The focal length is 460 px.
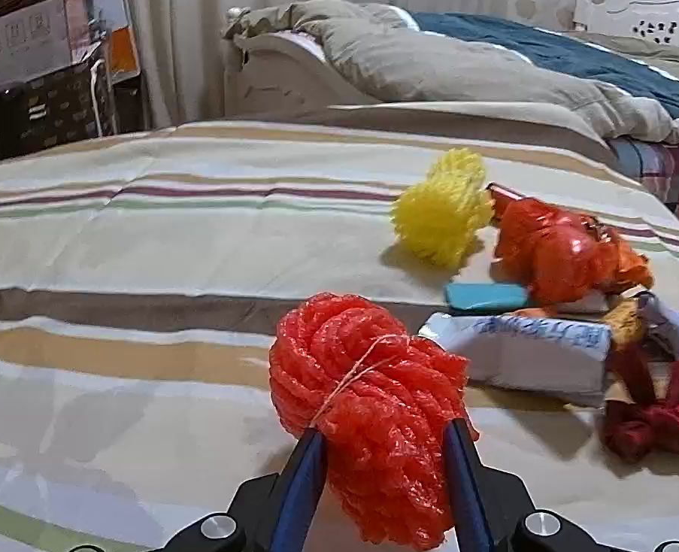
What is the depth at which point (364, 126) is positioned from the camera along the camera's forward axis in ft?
1.40

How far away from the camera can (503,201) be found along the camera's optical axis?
0.30 m

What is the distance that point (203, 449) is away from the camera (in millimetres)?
164

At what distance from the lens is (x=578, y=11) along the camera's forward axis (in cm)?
210.0

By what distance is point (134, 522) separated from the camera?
0.447 feet

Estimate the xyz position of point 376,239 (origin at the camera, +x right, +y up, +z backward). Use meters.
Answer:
(0.023, 0.023, -0.284)

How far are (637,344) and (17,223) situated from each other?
43.0 centimetres

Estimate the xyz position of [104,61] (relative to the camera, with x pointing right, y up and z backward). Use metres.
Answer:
(-0.729, 0.673, -1.178)

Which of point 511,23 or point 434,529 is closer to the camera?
point 434,529

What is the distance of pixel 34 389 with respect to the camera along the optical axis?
0.18 metres

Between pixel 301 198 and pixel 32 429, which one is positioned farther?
pixel 301 198

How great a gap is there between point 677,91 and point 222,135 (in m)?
1.39

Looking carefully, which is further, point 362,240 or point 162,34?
point 162,34

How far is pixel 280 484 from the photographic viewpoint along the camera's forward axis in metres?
0.09

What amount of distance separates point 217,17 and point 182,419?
6.229 ft

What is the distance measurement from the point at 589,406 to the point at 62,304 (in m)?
0.28

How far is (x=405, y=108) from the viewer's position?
0.43 meters

